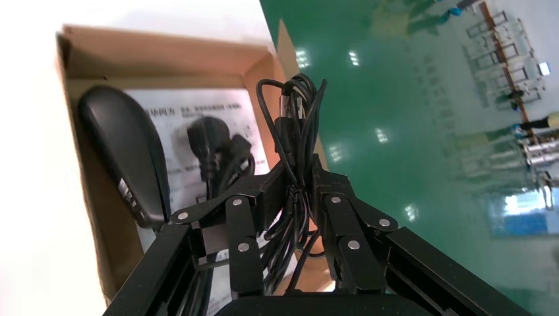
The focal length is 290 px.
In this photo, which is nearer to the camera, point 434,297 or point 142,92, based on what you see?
point 434,297

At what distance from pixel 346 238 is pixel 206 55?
0.756ft

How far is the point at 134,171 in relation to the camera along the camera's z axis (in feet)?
0.668

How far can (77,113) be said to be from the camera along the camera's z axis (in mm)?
212

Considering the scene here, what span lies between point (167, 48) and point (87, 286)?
0.188 metres

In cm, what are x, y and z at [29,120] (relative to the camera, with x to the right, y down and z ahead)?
(-17.5, -2.8, 19.8)

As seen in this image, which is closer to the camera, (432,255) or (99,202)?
(432,255)

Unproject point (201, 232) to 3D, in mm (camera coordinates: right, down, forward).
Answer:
(-29, 26, 102)

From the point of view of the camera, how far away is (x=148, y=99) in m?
0.252

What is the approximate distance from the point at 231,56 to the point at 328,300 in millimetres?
260

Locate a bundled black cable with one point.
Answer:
[296,122]

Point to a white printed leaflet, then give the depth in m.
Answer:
(198,105), 0.284 m

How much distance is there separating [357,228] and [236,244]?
0.039 metres

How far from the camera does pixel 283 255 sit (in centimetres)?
13.7

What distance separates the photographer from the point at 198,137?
25.8 centimetres

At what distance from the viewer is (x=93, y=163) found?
0.702 feet

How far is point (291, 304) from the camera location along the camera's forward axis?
64 mm

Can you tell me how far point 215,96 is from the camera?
0.300 metres

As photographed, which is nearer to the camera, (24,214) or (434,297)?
(434,297)
